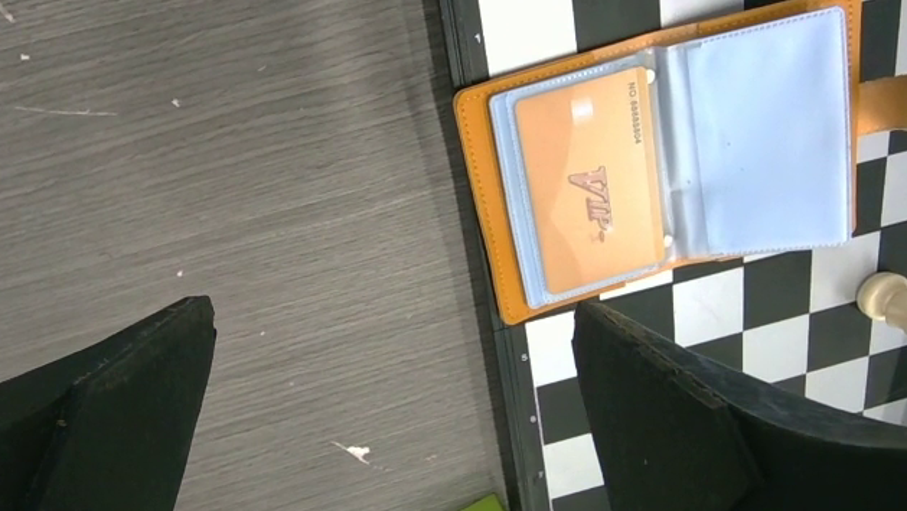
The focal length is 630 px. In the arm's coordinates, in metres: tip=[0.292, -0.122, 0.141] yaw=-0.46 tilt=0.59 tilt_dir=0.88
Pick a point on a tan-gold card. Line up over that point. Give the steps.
Tan-gold card: pixel (587, 121)
Where the gripper would land: (348, 188)
Offset right in the picture ≈ 0.092 m
Offset up in the picture ≈ 0.031 m
Picture right, in the arm's axes = (cos(yaw), sin(yaw)) = (cos(-0.46), sin(-0.46)) = (0.896, -0.444)
Picture up, in the arm's axes = (-sin(yaw), cos(yaw)) = (0.444, 0.896)
Move = offset right · picture right + offset up · picture up = 0.092 · (0.896, -0.444) + 0.031 · (0.444, 0.896) = (0.096, -0.013) m
Goal = tip + move = (0.292, -0.122) + (0.096, -0.013) = (0.388, -0.135) m
Length of the move = √(0.096² + (-0.013)²) = 0.097 m
Already lined up (within 0.02 m)? 0.097 ≥ 0.02, so no
